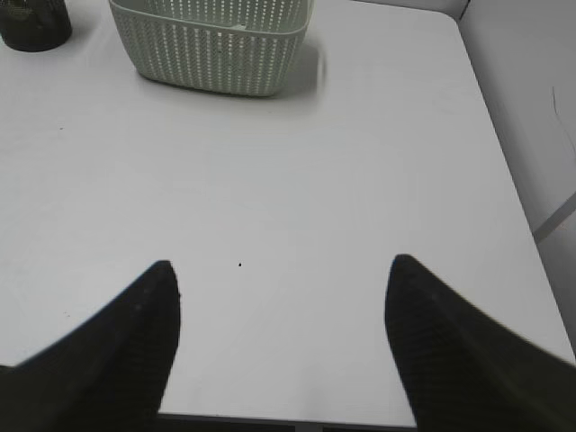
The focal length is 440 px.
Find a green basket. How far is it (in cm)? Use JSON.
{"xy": [215, 40], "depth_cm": 43.1}
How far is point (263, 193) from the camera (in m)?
0.415
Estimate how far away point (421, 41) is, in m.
0.608
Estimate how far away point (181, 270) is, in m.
0.357
